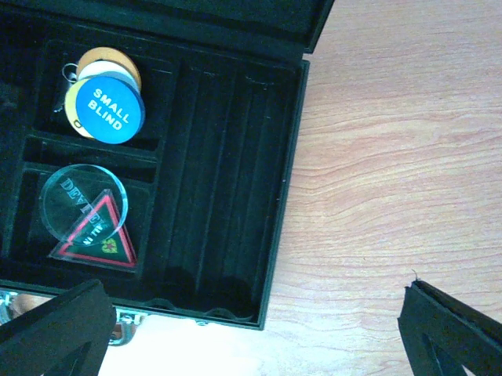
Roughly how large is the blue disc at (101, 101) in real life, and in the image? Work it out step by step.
True size ≈ 4.7 cm
Opposite edges: (84, 84), (134, 134)
Apparent size = √((134 − 84)² + (134 − 84)²) = 71 px
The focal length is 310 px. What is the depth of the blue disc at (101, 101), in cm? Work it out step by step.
Distance = focal length × true size ÷ apparent size = 310 × 4.7 ÷ 71 = 20.5 cm
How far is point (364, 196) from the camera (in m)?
0.259
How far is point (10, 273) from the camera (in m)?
0.206
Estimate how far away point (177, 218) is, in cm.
22.9
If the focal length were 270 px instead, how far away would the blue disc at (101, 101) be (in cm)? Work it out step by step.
Distance = focal length × true size ÷ apparent size = 270 × 4.7 ÷ 71 = 17.9 cm
